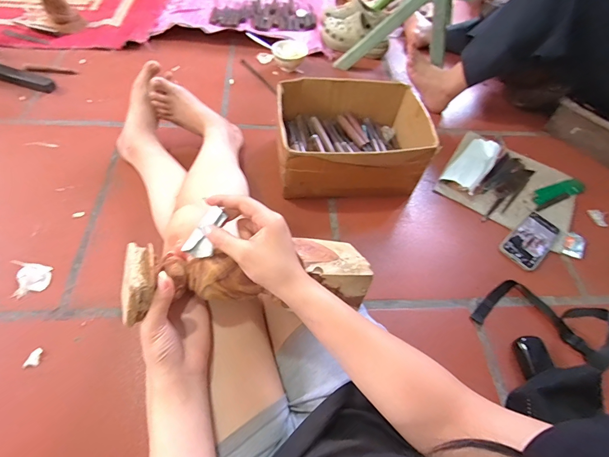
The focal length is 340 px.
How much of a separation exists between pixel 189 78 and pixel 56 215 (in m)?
0.581

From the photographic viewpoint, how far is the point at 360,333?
1.173 ft

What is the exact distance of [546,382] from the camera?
52.4 cm

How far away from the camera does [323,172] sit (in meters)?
0.696

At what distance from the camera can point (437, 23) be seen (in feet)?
3.155

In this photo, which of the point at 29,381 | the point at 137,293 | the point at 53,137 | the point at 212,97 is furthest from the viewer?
the point at 212,97

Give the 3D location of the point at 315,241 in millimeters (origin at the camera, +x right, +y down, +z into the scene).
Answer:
(16, 19, 483)

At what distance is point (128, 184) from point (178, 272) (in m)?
0.498

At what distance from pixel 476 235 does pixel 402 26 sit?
95.8 cm

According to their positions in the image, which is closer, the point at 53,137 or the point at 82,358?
the point at 82,358

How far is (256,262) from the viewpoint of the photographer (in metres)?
0.353

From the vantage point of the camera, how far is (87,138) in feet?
2.787

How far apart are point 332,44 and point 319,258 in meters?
0.994

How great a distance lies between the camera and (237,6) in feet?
4.397

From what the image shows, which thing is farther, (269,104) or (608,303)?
(269,104)

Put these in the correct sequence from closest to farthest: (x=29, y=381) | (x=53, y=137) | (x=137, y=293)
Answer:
(x=137, y=293)
(x=29, y=381)
(x=53, y=137)

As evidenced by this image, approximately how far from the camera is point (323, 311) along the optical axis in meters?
0.356

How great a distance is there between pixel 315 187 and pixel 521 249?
483 mm

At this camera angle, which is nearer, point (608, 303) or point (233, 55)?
point (608, 303)

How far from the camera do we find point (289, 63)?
108.3 centimetres

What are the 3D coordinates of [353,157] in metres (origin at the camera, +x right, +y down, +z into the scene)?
(0.097, -0.140, 0.664)

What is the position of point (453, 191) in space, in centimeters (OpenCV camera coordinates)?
(37.1, -9.3, 83.5)

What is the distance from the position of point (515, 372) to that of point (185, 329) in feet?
1.918
